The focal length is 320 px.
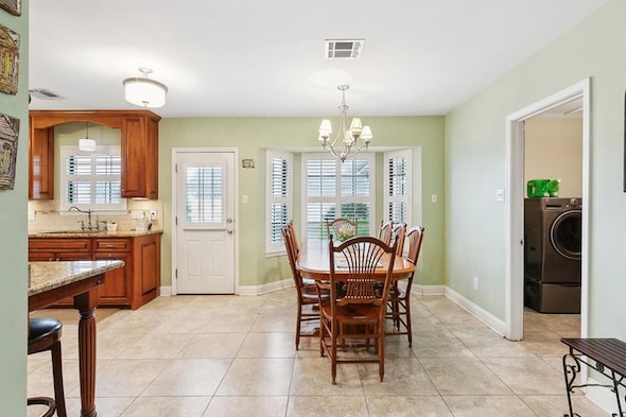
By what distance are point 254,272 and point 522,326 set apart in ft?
10.3

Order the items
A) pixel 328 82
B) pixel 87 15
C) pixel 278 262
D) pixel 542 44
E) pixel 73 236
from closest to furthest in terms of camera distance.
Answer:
pixel 87 15, pixel 542 44, pixel 328 82, pixel 73 236, pixel 278 262

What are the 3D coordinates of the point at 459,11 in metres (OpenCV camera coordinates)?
(0.93, -1.26, 2.04)

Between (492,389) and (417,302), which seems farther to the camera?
(417,302)

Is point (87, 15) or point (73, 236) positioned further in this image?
point (73, 236)

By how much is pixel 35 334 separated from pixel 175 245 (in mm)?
3003

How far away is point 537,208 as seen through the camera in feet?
12.1

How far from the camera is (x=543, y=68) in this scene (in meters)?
2.51

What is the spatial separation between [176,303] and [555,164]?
209 inches

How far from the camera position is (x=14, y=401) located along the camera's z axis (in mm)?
974

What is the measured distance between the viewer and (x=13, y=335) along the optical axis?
3.18ft

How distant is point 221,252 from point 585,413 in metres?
3.92

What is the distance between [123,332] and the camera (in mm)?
3116

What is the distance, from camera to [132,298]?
3.78 meters

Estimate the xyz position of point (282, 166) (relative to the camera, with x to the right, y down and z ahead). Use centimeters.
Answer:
(-46, -65, 488)

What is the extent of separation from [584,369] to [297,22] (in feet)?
9.92

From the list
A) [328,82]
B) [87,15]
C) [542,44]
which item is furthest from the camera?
[328,82]

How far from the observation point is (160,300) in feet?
13.8

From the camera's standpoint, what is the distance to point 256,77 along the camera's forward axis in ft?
10.1

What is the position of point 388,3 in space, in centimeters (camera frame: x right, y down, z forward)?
(46, -126, 197)

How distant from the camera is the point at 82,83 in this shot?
10.5 ft

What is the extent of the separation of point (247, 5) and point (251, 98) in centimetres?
169

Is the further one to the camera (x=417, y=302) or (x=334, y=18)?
(x=417, y=302)
